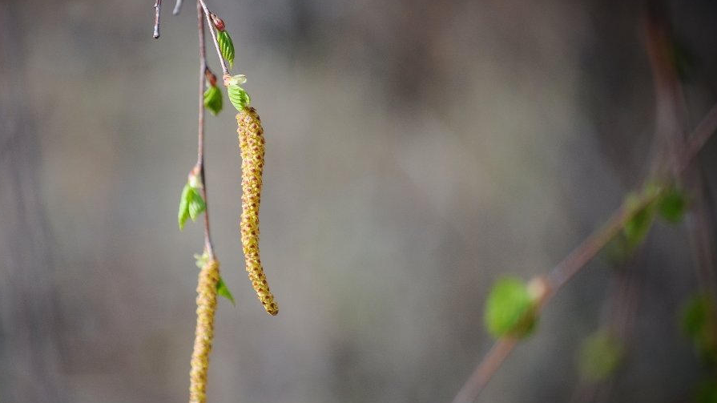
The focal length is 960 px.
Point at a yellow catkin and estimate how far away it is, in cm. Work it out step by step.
Location: (253, 202)
Edges: (247, 107), (268, 313)
Size in the image = √((268 − 247)² + (313 − 107)²) = 207 px
Actual size ≈ 3.9 cm
Distance = focal length × actual size ÷ size in the image = 960 × 3.9 ÷ 207 = 18.1 cm
